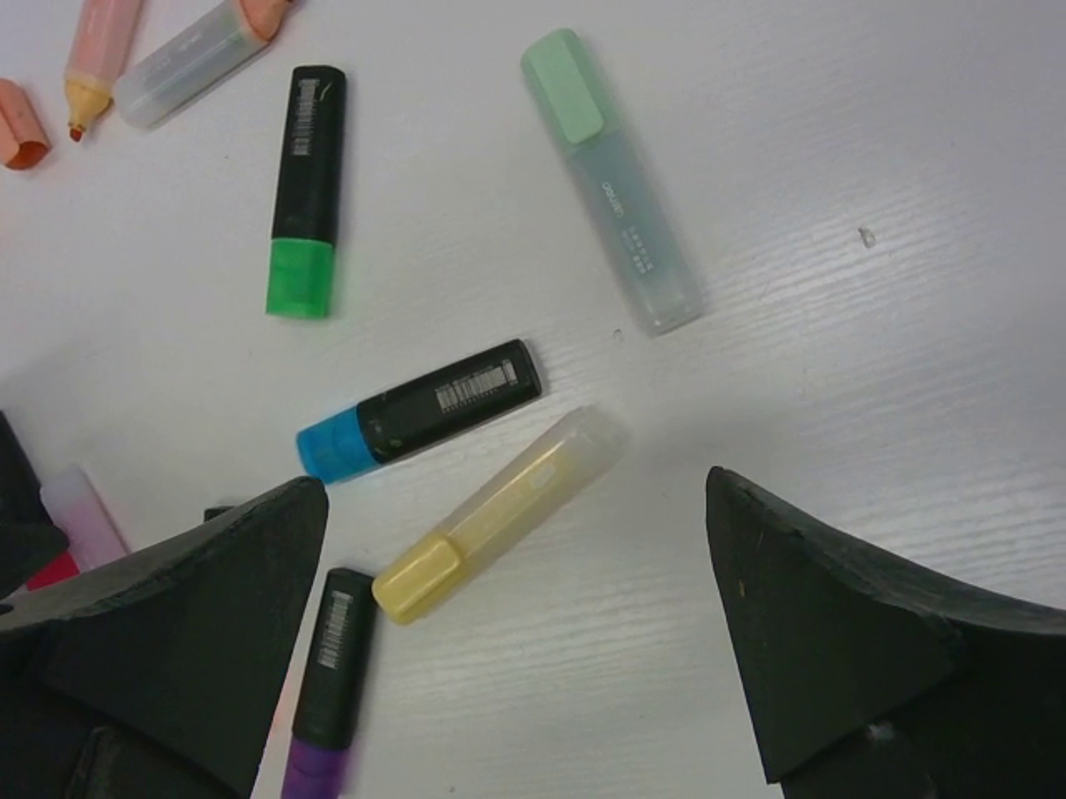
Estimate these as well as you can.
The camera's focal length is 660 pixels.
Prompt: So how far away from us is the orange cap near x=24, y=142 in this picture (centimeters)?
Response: 31.4 centimeters.

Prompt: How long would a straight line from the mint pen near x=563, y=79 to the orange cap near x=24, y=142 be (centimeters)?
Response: 26.8 centimeters.

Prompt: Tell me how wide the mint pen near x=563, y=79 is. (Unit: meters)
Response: 0.023 meters.

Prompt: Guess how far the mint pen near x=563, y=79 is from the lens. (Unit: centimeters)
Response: 23.7 centimeters.

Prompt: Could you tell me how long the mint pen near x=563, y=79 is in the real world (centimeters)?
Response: 11.6 centimeters.

